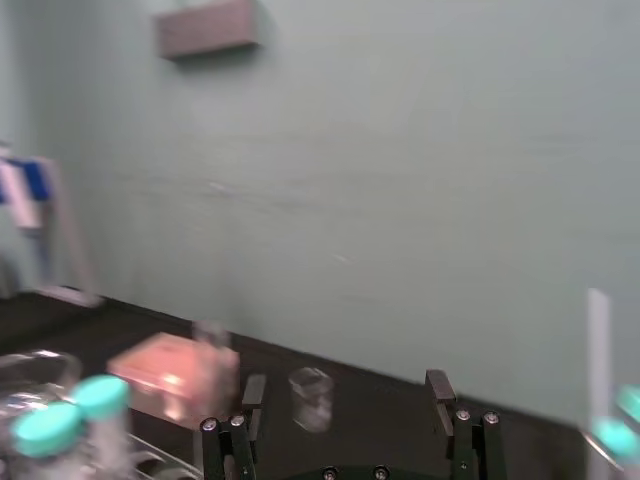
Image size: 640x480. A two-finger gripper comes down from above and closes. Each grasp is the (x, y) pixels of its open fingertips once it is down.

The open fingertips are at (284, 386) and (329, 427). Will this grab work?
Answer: Yes

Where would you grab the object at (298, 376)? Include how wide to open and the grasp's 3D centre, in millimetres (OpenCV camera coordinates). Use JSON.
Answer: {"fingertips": [[281, 404], [338, 401]], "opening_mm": 63, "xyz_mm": [-15, 172, 432]}

